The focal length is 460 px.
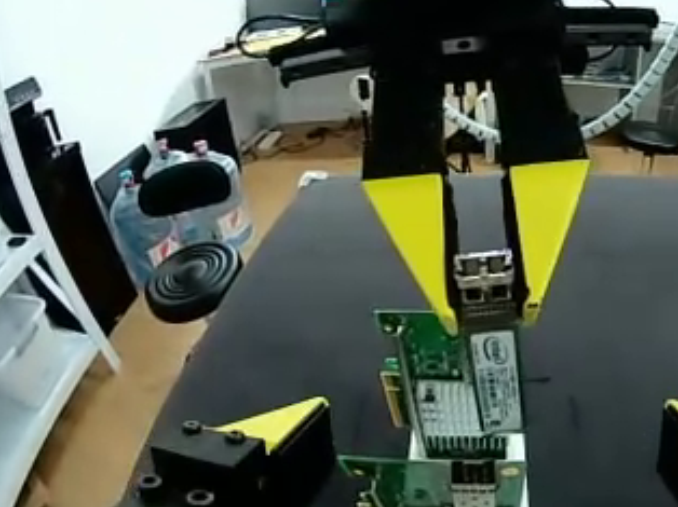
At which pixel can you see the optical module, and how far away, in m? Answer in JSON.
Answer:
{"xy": [484, 279], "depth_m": 0.130}

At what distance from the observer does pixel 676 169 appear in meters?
1.940

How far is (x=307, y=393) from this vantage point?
37.0 centimetres

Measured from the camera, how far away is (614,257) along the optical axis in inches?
16.52

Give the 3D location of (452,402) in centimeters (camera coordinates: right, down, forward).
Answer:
(5.7, 8.1, 23.0)

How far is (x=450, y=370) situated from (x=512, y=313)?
100 millimetres

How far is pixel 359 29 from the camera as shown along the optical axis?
6.12 inches

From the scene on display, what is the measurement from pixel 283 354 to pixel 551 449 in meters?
0.244

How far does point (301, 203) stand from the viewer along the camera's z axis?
64.9 cm

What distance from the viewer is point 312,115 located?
10.799 feet

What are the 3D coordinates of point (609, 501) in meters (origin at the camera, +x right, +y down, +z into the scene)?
(0.161, 0.168, 0.225)

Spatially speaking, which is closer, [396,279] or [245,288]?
[396,279]

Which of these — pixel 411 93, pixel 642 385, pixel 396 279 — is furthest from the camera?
pixel 396 279

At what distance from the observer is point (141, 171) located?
7.396 ft

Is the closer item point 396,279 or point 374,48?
point 374,48

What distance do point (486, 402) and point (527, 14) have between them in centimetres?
13.7

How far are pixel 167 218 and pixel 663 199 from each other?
1.855m

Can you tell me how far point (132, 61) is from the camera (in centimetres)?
215.7
